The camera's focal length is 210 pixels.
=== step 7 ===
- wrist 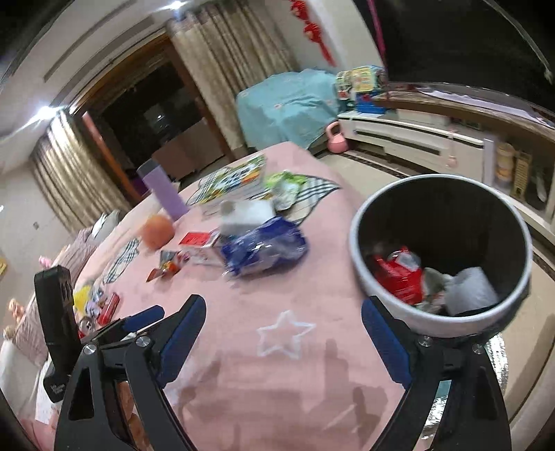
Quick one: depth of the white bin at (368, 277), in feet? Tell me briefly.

The depth is 0.5 feet.

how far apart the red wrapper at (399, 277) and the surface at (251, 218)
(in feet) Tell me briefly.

About 0.7 feet apart.

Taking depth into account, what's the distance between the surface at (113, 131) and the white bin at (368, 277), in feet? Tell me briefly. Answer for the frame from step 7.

~14.0 feet

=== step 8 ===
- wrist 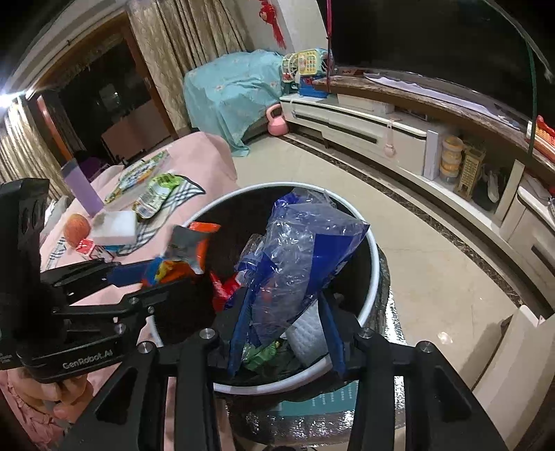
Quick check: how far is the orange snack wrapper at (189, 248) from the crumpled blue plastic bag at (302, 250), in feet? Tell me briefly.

Roughly 0.3 feet in a straight line.

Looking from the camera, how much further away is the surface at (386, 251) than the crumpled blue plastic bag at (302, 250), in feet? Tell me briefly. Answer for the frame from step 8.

Around 2.0 feet, I think.

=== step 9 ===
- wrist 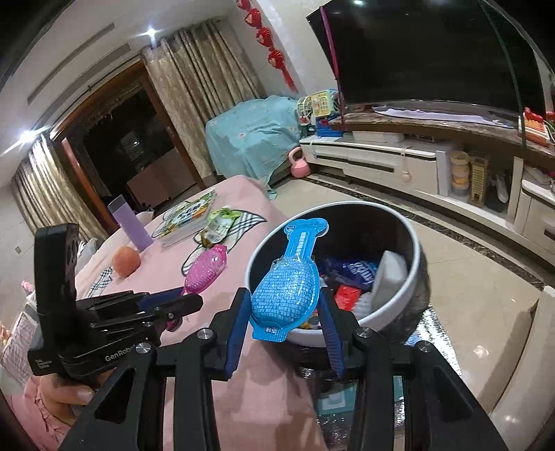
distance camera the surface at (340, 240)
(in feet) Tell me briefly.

1.0 feet, roughly.

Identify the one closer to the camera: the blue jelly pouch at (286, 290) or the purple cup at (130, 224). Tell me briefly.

The blue jelly pouch, by the look of it.

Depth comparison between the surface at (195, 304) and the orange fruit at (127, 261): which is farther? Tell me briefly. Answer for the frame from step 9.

the orange fruit at (127, 261)

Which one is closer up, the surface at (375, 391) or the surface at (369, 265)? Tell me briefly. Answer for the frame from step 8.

The surface at (375, 391), by the look of it.

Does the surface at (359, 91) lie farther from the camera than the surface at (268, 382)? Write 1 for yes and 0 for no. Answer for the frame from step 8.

1

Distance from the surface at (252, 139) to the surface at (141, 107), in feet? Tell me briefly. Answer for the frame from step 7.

It's about 8.0 feet.

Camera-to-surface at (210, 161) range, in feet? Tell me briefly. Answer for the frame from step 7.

That's 11.7 feet.

